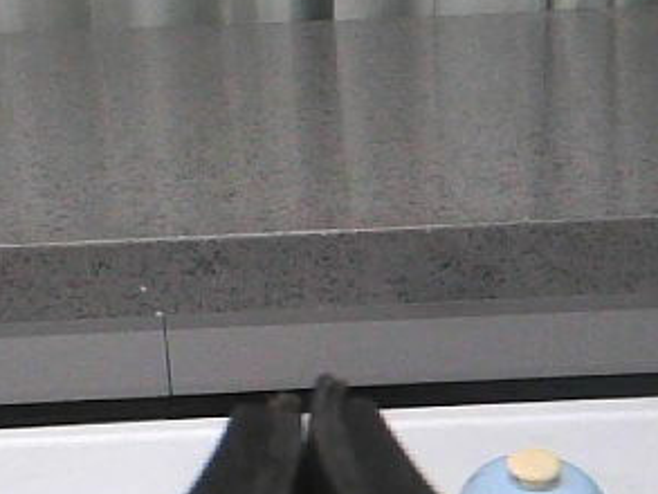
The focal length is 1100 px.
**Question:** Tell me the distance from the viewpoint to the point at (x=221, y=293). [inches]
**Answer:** Roughly 20 inches.

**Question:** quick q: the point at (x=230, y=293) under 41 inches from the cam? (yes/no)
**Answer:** Yes.

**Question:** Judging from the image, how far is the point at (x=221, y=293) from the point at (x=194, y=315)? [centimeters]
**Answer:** Roughly 2 centimeters.

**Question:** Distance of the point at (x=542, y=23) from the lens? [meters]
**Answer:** Roughly 1.05 meters.

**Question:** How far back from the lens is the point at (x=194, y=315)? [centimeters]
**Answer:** Roughly 53 centimeters.

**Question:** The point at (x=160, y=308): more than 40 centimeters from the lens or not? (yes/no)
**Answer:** Yes.

